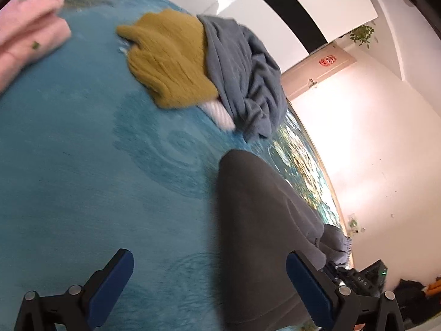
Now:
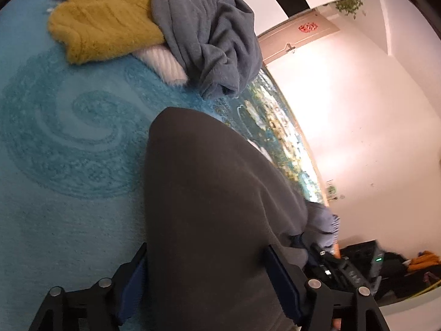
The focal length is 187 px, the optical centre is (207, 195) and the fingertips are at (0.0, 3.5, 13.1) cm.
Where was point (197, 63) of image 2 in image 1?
[242, 116]
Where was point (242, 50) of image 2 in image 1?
[272, 104]
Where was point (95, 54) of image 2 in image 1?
[177, 104]
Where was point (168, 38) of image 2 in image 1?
[221, 94]
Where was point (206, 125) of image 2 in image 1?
[254, 162]
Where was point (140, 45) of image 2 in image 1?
[203, 99]
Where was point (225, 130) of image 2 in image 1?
[266, 165]
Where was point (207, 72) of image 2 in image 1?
[250, 123]
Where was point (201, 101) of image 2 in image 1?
[243, 143]
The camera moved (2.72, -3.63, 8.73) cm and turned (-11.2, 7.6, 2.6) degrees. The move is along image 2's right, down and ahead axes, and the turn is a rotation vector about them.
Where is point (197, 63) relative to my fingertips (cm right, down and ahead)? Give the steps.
Match in image 1: (242, 116)
Lens distortion: too large to triangulate
Estimated depth: about 18.4 cm
Right of the camera: about -1.3 cm
Down from the camera: about -16.0 cm
From the fingertips = (right, down, depth) - fingertips = (-1.3, -16.0, 18.4) - (0.0, 3.5, 13.1) = (-1.3, -19.5, 5.3) cm
Would the fingertips close on that exact spot? no
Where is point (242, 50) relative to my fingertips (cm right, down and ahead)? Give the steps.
Match in image 1: (272, 104)
Lens distortion: too large to triangulate
Estimated depth: about 20.9 cm
Right of the camera: about 5.0 cm
Down from the camera: about -21.3 cm
From the fingertips = (right, down, depth) - fingertips = (5.0, -21.3, 20.9) - (0.0, 3.5, 13.1) = (5.0, -24.8, 7.8) cm
Would the fingertips close on that exact spot? no
